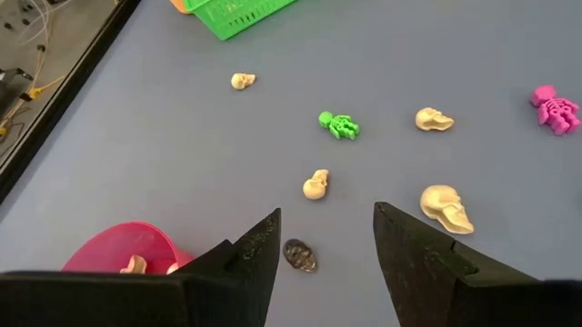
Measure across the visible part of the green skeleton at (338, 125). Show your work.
True size ≈ 3.4 cm
Endpoints: (319, 122), (359, 130)
Apparent size = √((359 − 319)² + (130 − 122)²) = 41 px
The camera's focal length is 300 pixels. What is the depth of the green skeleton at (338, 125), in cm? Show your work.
Distance = focal length × true size / apparent size = 300 × 3.4 / 41 = 24.9 cm
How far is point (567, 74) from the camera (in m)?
0.20
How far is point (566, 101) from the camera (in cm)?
18.4
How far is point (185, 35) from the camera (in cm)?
39.9
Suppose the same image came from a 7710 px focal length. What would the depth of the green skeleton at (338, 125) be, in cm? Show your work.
Distance = focal length × true size / apparent size = 7710 × 3.4 / 41 = 639.4 cm
